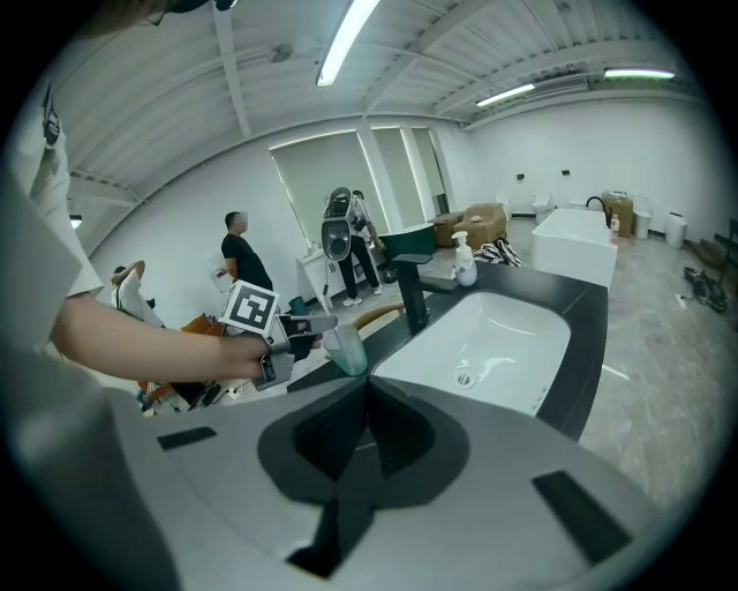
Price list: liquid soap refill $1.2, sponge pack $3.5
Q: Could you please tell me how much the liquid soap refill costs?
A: It costs $1.2.
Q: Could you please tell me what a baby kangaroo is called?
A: A baby kangaroo is called a joey.
Q: How far do you reckon the point at (269, 208) is from the white pump bottle located at (465, 262)? Report lengths in cm. Use a full sentence.
A: The actual distance between the point at (269, 208) and the white pump bottle located at (465, 262) is close to 263.9 cm.
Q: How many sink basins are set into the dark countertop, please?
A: Just one.
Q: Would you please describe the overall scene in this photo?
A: This is a wide fisheye view of a white-walled room with long ceiling lights and a grey floor. In the foreground, an arm with a gripper bearing a black-and-white marker reaches toward a cup beside a sink. Several people, some cardboard boxes and a white tub can be seen further back.
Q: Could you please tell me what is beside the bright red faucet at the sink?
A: The faucet is black, not red.
